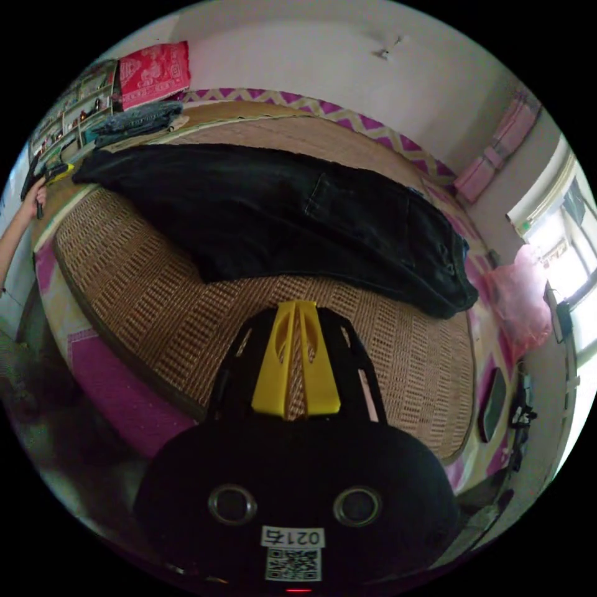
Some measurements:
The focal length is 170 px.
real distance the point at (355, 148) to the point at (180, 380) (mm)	1123
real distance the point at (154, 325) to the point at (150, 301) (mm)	33
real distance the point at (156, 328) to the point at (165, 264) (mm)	87
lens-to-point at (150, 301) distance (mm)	172
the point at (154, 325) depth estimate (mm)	164
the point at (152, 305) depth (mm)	171
